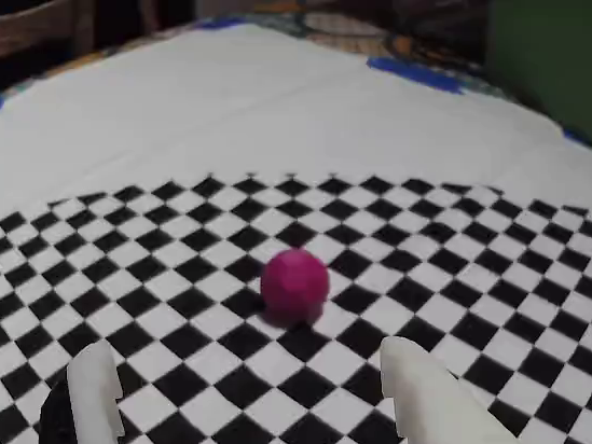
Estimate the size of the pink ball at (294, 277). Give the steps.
Real size ≈ 3.3 cm
Edge pixels: (294, 249), (294, 319)
Apparent size = 319 - 249 = 70 px
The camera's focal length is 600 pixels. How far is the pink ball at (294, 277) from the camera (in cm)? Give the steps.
Depth = focal length * real size / apparent size = 600 * 3.3 / 70 = 28.3 cm
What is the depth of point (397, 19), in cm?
70.6
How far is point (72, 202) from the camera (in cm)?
37.2
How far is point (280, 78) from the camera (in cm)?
55.6
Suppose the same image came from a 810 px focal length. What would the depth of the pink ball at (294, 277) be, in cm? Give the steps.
Depth = focal length * real size / apparent size = 810 * 3.3 / 70 = 38.2 cm
